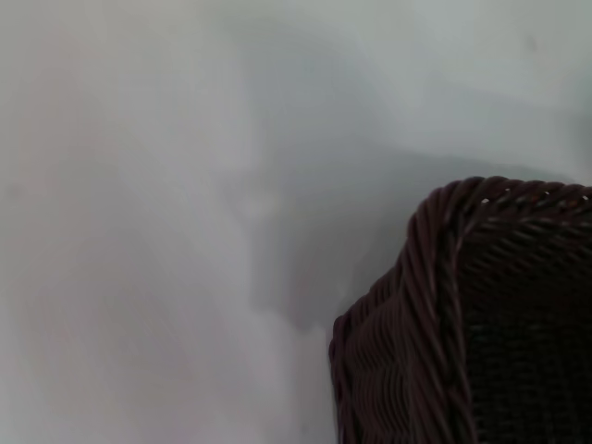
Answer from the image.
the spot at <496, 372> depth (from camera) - 27.5 centimetres
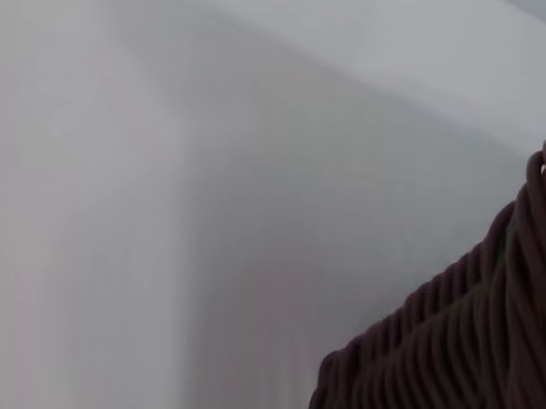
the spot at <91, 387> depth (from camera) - 25.7 centimetres
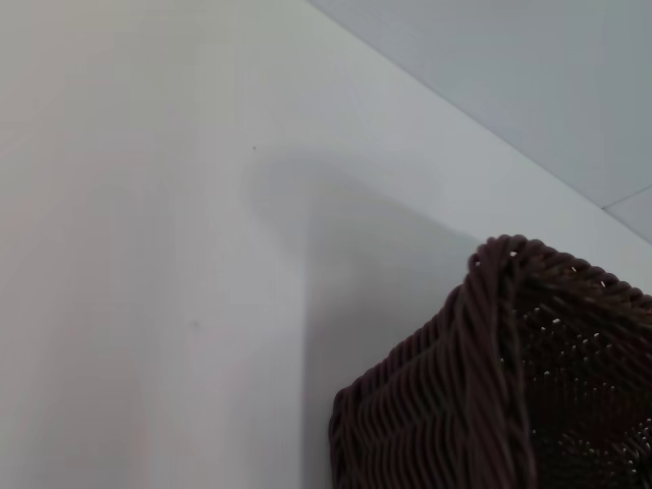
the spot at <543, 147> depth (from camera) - 48.1 centimetres
